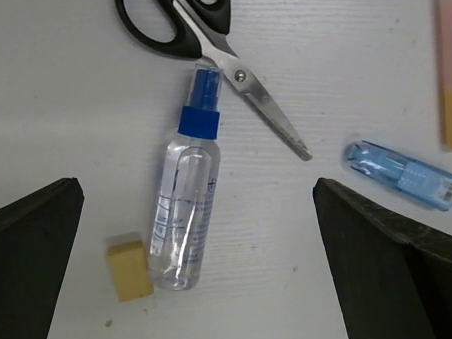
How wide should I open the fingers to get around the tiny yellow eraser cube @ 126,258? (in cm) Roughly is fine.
~2 cm.
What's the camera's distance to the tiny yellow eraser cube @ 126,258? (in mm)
~238 mm.
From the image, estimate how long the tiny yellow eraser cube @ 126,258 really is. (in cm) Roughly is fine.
~3 cm.
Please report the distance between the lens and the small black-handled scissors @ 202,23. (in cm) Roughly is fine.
~23 cm.
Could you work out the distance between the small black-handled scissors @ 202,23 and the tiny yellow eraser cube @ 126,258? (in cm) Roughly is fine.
~15 cm.
